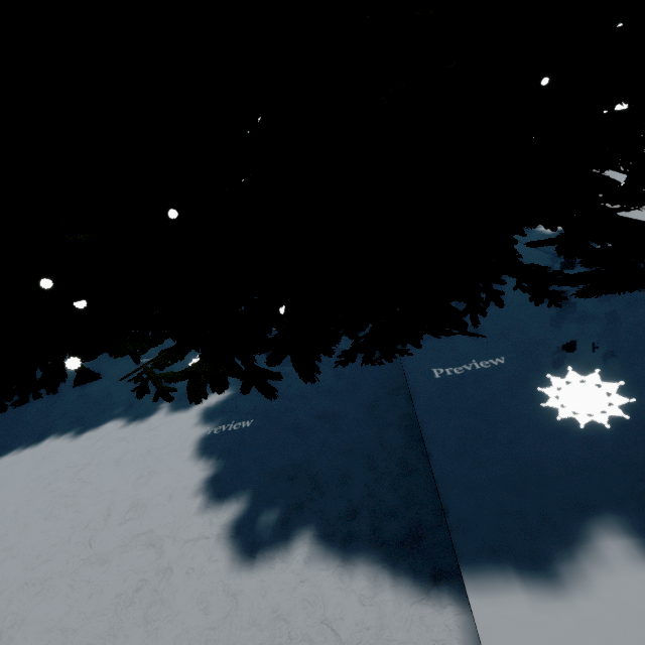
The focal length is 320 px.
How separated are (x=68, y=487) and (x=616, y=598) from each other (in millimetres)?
4438

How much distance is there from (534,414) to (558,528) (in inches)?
32.2

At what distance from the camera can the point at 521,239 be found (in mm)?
5672

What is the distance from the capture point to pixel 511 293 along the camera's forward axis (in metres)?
4.00

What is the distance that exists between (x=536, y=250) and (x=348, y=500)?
15.9 feet

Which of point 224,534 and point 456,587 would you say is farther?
point 224,534

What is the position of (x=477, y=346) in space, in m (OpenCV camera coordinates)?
(1.55, 0.24, 3.23)

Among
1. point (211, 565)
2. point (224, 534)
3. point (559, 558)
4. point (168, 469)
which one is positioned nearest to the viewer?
point (559, 558)

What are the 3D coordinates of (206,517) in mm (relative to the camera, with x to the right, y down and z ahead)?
(-904, 1515, 2506)

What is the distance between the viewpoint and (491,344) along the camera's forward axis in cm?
320

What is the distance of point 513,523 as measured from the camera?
1.71 metres

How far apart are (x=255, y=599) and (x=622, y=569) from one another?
72.7 inches

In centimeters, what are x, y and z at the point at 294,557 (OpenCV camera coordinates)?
(-17, 148, 203)

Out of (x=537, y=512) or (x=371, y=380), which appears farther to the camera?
(x=371, y=380)

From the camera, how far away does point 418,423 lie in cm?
265

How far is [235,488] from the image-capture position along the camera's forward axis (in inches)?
106

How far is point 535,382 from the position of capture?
8.41ft

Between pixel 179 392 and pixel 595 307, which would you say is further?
pixel 179 392

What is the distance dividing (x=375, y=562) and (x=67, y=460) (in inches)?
154

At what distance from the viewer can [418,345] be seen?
9.30 feet

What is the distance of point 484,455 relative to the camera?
2.12m

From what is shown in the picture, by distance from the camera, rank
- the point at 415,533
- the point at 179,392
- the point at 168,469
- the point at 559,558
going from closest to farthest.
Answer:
the point at 559,558 → the point at 415,533 → the point at 168,469 → the point at 179,392

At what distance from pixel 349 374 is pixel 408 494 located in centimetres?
166
